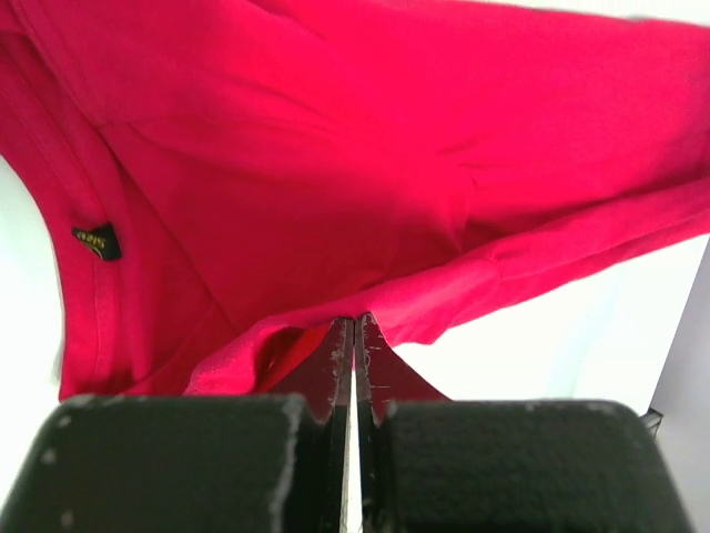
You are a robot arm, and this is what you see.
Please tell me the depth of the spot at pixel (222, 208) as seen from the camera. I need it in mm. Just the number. 212
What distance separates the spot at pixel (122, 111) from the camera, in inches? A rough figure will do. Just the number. 7
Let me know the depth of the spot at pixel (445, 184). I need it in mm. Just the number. 279
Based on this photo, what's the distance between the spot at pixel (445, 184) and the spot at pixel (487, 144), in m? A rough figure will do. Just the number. 0.04
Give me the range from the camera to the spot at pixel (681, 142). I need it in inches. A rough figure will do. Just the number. 17
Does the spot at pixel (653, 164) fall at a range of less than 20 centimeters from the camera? No.
